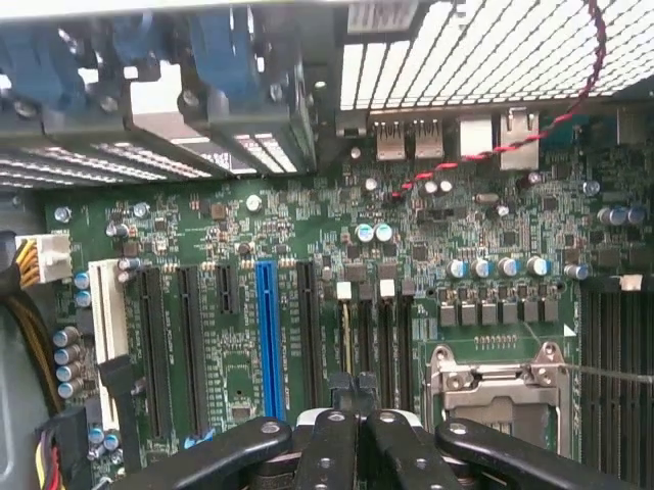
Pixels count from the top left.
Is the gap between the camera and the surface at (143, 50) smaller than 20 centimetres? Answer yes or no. yes
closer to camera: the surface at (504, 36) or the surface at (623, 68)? the surface at (504, 36)
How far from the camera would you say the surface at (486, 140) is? 17.5 centimetres
